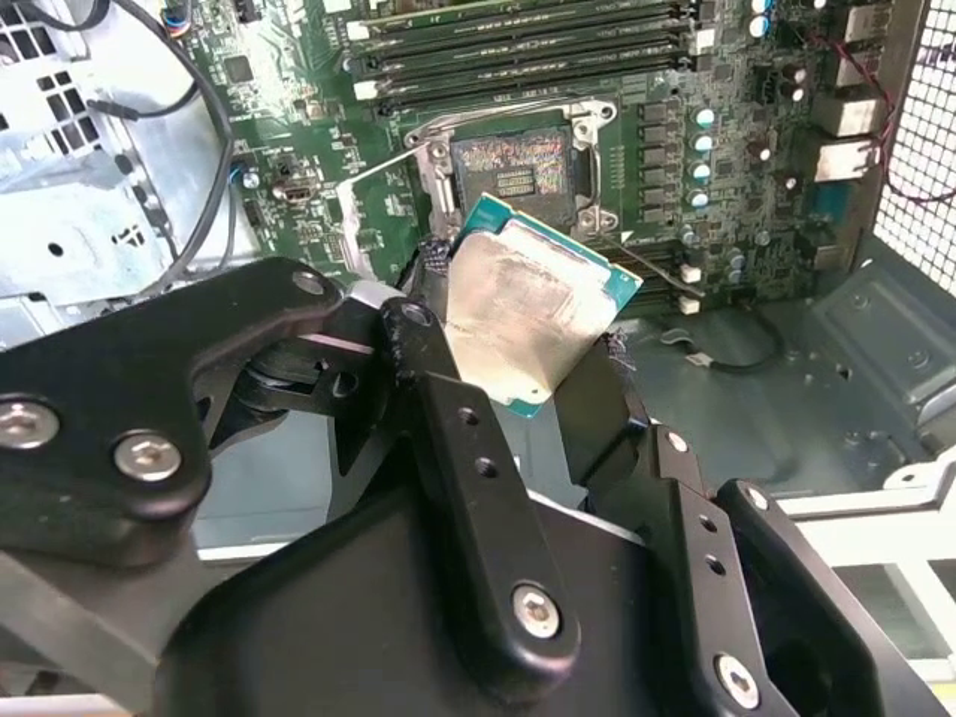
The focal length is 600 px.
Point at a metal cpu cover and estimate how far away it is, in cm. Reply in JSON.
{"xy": [442, 172], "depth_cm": 29.5}
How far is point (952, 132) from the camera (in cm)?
21.8
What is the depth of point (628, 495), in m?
0.109
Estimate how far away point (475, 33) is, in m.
0.261
